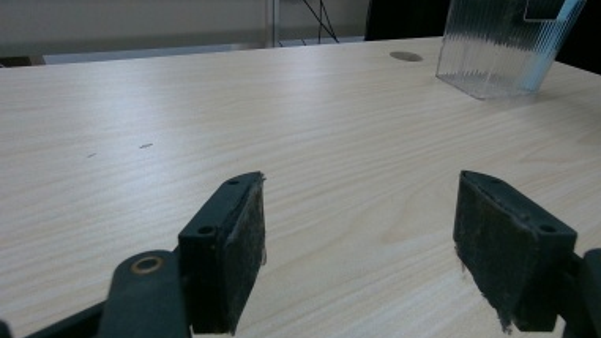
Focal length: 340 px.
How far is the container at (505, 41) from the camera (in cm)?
35.4
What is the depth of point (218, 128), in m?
0.270
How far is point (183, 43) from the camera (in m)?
1.459
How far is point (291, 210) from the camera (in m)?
0.199
